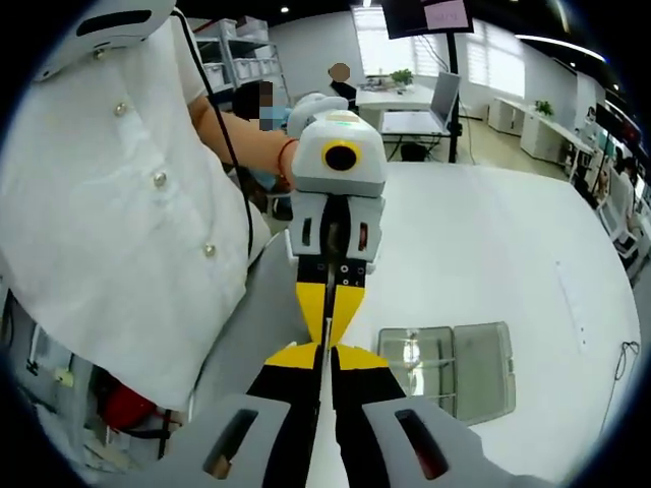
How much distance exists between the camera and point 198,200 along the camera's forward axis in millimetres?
183

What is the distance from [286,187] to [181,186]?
2.882 ft

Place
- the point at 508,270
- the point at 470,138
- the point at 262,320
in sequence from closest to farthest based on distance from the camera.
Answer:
the point at 262,320 → the point at 508,270 → the point at 470,138

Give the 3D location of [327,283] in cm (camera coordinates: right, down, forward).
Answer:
(0.1, 2.4, 15.0)

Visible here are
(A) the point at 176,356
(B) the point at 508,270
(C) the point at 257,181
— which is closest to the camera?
(A) the point at 176,356

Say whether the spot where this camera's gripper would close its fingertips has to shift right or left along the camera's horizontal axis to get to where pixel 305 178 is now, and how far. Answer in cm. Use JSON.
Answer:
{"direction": "left", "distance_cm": 2.0}

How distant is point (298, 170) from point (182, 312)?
163mm

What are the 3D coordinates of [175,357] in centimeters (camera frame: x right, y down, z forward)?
(-14.2, 10.2, 14.8)

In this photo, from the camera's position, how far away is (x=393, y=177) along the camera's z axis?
647mm

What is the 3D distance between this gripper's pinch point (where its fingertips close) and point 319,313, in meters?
0.03

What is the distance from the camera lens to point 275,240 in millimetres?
322

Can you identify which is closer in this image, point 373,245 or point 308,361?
point 308,361

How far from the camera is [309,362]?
0.284 feet

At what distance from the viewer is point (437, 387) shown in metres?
0.25

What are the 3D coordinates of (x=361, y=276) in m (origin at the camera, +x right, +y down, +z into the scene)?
(0.026, 0.019, 0.154)

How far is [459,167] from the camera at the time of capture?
25.32 inches

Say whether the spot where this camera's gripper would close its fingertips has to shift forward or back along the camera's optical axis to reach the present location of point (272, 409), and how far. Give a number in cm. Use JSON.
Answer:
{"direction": "back", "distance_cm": 7.4}

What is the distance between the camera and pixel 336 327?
5.34 inches

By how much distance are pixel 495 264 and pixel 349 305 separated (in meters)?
0.42

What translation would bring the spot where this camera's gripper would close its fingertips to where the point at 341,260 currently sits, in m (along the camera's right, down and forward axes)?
(0.007, -0.053, 0.038)

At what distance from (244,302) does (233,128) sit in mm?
251

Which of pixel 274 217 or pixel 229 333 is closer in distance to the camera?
pixel 229 333

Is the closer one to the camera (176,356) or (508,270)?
(176,356)

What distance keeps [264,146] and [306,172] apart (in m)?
0.14

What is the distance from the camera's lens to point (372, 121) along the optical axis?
207.9 cm

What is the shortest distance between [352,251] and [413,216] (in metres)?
0.41

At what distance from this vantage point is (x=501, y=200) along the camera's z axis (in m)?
0.49
